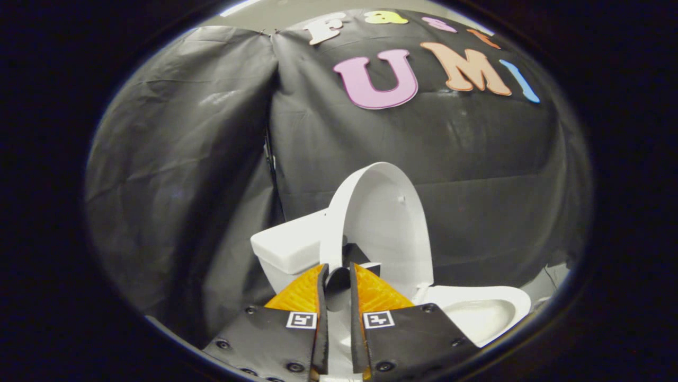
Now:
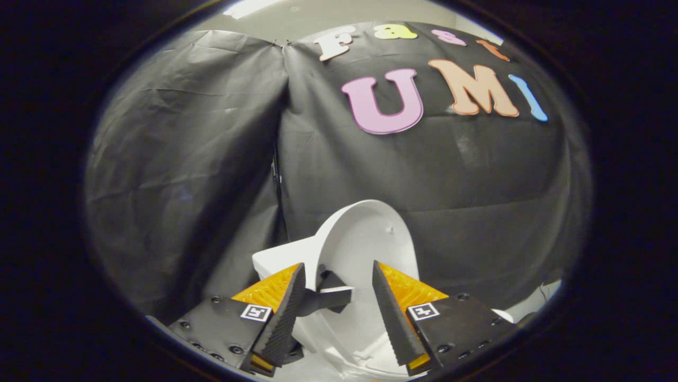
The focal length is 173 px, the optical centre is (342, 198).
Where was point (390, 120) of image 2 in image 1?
[385, 96]
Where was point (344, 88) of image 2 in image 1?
[336, 68]
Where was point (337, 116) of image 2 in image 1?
[330, 95]
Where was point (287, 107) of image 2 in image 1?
[278, 89]
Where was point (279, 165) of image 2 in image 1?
[272, 146]
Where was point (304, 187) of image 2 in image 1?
[299, 166]
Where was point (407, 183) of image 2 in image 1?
[406, 156]
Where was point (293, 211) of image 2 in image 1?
[290, 191]
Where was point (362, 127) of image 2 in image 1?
[356, 103]
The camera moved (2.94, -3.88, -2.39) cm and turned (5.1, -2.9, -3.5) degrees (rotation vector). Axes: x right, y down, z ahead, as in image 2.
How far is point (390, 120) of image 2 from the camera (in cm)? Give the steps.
Match in image 1: (385, 96)
Lens distortion: too large to triangulate
Estimated depth ≈ 55.3 cm
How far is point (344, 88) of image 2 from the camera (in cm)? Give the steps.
Match in image 1: (336, 68)
Lens distortion: too large to triangulate
Estimated depth ≈ 59.7 cm
